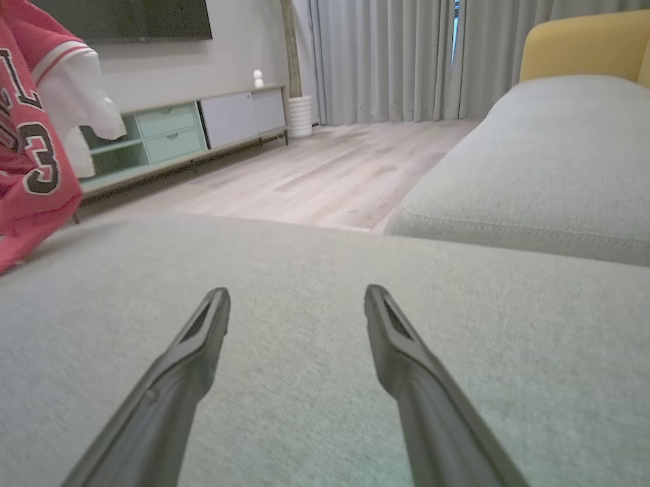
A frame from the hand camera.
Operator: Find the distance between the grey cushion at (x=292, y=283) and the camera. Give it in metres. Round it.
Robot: 0.24 metres.
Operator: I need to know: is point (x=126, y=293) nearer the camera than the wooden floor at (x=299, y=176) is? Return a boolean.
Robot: True
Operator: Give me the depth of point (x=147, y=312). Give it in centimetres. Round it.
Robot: I'd say 22 centimetres.
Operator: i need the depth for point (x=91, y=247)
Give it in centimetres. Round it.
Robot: It's 36 centimetres away.
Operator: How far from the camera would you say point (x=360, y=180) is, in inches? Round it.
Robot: Around 72 inches.
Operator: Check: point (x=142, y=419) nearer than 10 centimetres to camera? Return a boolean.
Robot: True
